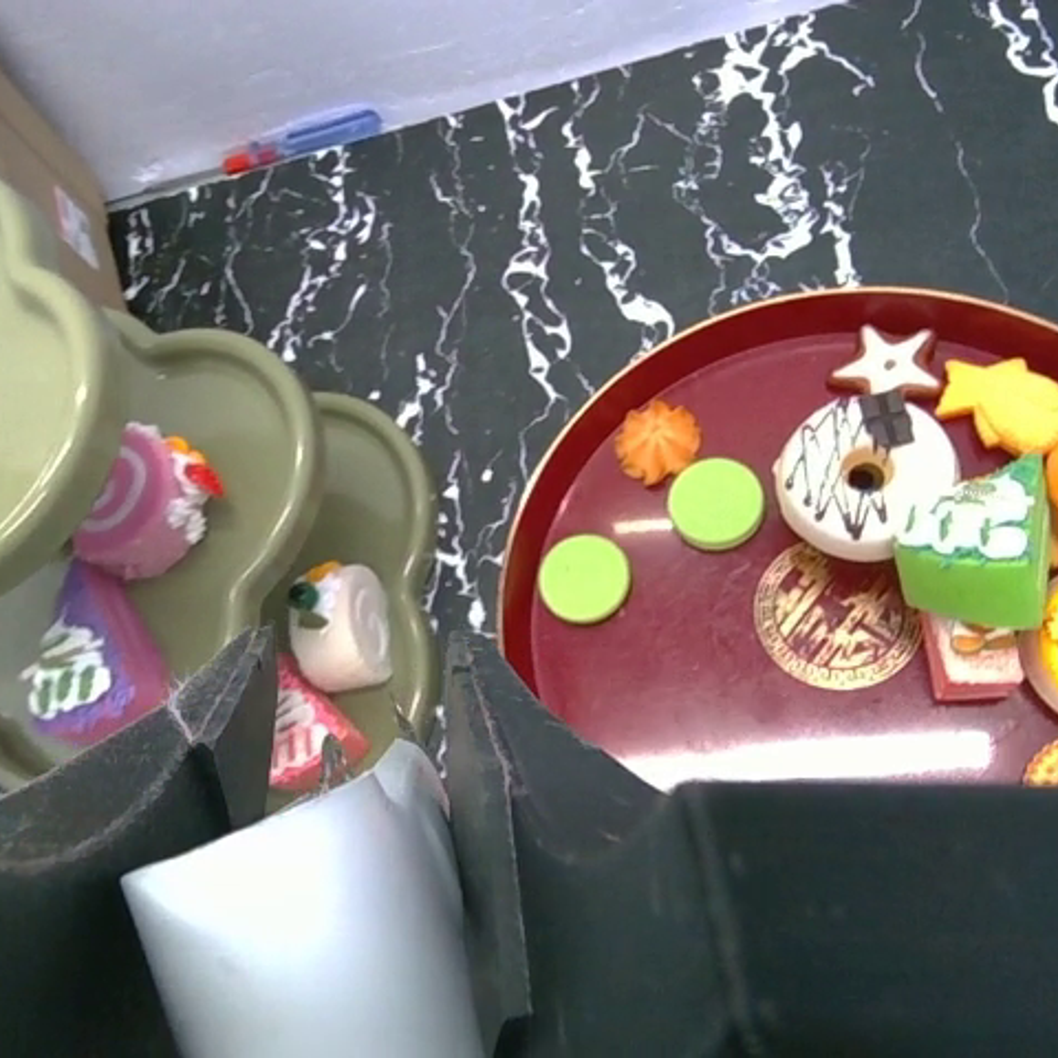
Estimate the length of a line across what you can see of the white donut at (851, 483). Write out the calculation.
Actual span ≈ 5.2 cm
Edges: (804, 424), (906, 511)
Span in the image = √((906 - 804)² + (511 - 424)²) = 134 px
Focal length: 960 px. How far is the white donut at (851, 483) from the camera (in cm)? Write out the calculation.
Depth = focal length × actual span / span in the image = 960 × 5.2 / 134 = 37.3 cm
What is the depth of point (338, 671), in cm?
47.0
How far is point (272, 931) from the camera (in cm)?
9.2
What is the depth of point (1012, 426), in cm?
40.6
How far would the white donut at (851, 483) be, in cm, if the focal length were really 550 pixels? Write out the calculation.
Depth = focal length × actual span / span in the image = 550 × 5.2 / 134 = 21.3 cm
